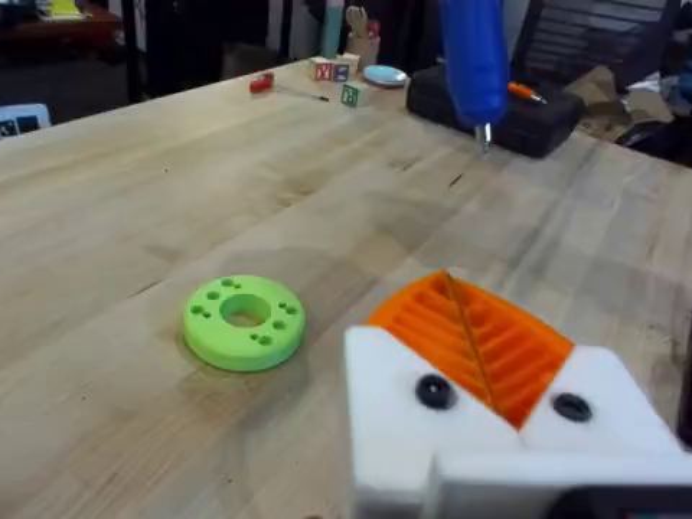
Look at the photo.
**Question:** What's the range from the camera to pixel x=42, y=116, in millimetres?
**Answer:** 1393 millimetres.

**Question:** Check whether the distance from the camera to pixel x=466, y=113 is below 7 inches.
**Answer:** No.

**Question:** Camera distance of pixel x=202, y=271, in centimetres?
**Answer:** 44.2 centimetres.

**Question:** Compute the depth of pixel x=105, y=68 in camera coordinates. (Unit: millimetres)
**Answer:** 3097 millimetres.

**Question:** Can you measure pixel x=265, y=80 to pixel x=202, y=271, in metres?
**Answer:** 0.500 metres.

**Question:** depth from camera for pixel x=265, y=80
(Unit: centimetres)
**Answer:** 84.2 centimetres.

